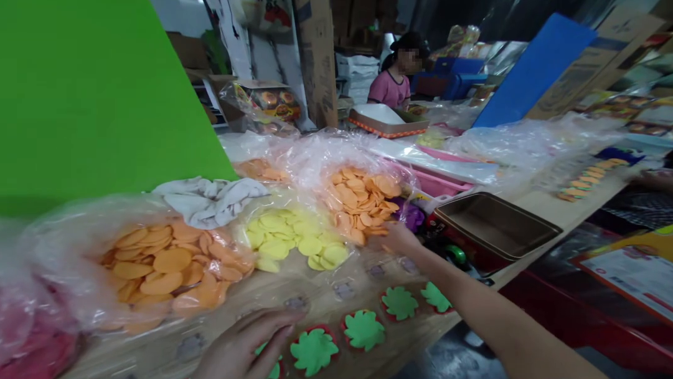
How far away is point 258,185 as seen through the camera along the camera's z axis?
39.2 cm

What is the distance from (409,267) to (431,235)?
131 mm

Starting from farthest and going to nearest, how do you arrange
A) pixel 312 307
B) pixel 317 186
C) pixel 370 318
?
pixel 317 186 → pixel 312 307 → pixel 370 318

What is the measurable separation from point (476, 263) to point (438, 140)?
89.9 cm

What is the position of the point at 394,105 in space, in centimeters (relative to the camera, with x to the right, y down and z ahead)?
(45.0, -85.8, 158.2)

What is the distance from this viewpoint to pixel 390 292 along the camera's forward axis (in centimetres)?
35.6

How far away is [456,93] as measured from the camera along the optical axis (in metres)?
2.117

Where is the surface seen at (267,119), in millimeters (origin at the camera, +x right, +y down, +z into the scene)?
(-304, -405, 904)

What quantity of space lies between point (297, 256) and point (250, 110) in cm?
87.1

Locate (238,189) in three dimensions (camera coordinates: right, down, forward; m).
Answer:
(-0.188, 0.002, 0.378)

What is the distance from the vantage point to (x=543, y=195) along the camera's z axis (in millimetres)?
746

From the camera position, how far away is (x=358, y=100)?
3392 millimetres

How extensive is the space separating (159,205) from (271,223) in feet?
0.707

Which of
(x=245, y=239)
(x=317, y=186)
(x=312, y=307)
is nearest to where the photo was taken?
(x=312, y=307)

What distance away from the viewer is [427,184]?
571 mm

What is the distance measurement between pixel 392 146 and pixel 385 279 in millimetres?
561

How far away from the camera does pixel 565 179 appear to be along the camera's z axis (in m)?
0.846

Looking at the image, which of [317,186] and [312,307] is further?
[317,186]

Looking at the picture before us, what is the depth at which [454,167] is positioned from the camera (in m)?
0.559

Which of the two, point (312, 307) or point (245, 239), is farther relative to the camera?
point (245, 239)

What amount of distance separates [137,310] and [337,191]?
49.3 cm

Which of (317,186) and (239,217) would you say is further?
(317,186)

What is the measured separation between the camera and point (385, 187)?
58.3cm
